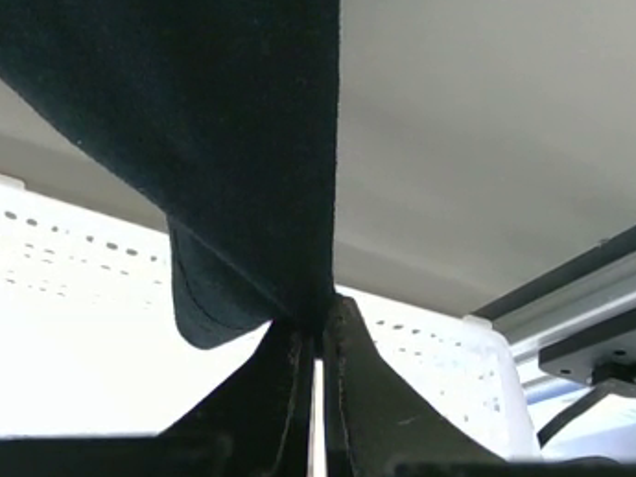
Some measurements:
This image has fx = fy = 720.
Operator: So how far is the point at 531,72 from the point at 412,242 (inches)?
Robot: 4.5 inches
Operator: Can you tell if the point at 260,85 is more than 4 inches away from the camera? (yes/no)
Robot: yes
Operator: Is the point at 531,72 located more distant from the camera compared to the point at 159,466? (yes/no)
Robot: yes
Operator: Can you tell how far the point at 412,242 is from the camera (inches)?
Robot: 12.2 inches
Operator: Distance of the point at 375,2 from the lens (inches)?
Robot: 7.7 inches
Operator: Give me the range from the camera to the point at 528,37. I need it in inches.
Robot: 7.8 inches
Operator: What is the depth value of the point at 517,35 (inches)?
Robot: 7.8 inches
